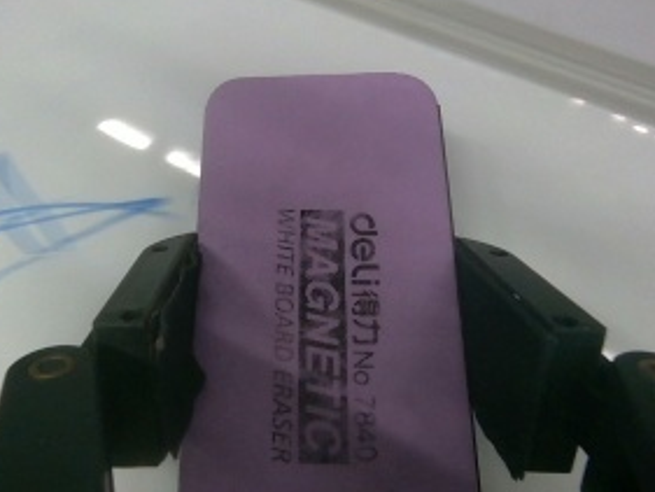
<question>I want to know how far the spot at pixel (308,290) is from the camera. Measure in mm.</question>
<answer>86 millimetres.</answer>
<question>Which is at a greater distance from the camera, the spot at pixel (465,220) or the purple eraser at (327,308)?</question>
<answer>The spot at pixel (465,220).</answer>
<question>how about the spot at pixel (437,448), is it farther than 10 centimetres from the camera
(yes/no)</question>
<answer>No.</answer>
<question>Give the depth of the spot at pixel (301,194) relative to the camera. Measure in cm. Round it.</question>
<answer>9 centimetres.</answer>
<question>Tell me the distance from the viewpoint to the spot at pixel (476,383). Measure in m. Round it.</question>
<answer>0.08 metres.</answer>
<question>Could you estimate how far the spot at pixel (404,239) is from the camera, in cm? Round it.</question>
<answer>9 centimetres.</answer>
